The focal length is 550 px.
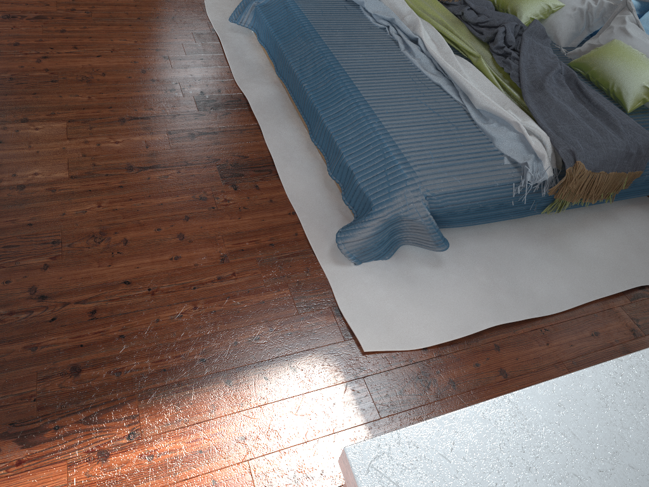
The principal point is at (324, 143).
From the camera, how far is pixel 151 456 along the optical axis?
1.46 meters

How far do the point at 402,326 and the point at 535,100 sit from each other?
1.23 metres

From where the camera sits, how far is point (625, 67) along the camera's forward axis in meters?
2.85

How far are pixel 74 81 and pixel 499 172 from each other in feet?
6.66

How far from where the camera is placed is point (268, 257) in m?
2.06

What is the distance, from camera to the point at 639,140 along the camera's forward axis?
2424mm

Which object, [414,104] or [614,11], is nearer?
[414,104]

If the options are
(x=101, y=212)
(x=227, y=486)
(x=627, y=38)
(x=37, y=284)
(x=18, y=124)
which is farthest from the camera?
(x=627, y=38)

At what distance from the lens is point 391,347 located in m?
1.84

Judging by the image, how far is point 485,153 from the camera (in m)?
2.31

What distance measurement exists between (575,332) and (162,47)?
2.46 meters

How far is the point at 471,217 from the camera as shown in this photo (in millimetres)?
2238

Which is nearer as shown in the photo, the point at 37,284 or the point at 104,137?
the point at 37,284

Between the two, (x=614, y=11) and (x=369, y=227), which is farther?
(x=614, y=11)

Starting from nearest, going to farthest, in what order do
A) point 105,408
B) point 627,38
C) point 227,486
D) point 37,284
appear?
point 227,486 < point 105,408 < point 37,284 < point 627,38

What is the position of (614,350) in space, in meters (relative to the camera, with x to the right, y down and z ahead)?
(1.05, 0.75, 2.00)

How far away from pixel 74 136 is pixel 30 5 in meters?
1.29

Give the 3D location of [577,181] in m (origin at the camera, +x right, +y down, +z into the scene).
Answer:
(1.03, 0.15, 2.24)

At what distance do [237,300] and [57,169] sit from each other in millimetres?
947

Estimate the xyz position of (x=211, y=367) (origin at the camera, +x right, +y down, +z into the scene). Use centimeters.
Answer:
(-34, 68, 168)

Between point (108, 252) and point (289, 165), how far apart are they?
843mm

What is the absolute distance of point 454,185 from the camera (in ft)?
7.03

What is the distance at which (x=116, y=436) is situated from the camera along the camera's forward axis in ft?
4.87
